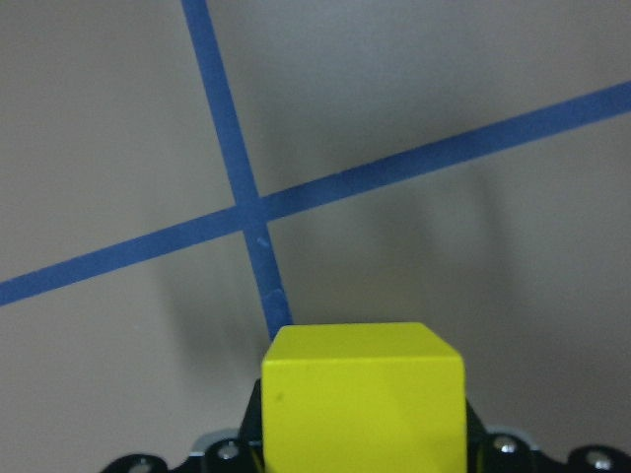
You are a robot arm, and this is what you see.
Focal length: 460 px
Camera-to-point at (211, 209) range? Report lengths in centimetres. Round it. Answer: 18 cm.
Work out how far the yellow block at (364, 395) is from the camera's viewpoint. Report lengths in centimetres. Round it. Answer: Somewhere near 12 cm.
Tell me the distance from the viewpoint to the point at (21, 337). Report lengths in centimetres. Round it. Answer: The depth is 19 cm.
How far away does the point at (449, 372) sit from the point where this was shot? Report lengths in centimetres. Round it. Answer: I'd estimate 12 cm.
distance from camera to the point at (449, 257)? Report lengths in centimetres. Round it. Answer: It's roughly 16 cm from the lens.
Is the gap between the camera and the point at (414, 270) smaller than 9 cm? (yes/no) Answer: No
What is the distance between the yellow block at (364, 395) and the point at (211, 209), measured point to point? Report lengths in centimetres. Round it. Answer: Somewhere around 10 cm.
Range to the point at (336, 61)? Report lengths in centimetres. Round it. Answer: Around 17 cm.
